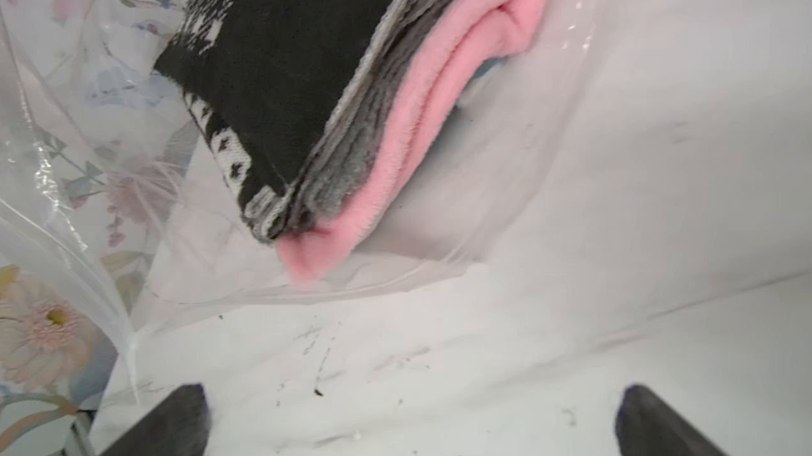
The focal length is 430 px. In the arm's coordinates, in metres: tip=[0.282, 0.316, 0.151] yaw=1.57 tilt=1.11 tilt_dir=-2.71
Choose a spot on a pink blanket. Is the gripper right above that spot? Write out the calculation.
Pink blanket: pixel (447, 68)
Where the gripper would land: (608, 415)
Gap right in the image ≈ -0.041 m
Gap up in the image ≈ 0.169 m
Image right, in the arm's axes = (cos(yaw), sin(yaw)) = (cos(1.57), sin(1.57)) = (0.001, 1.000)
Image up, in the arm's axes = (-sin(yaw), cos(yaw)) = (-1.000, 0.001)
Move = gap right × image right + gap up × image up = -0.041 × (0.001, 1.000) + 0.169 × (-1.000, 0.001) = (-0.169, -0.041) m
New position = tip + move = (0.282, 0.316) + (-0.169, -0.041) = (0.113, 0.275) m
Distance to move = √((-0.169)² + (-0.041)²) = 0.174 m
Lined up (within 0.02 m)? 0.174 ≥ 0.02, so no
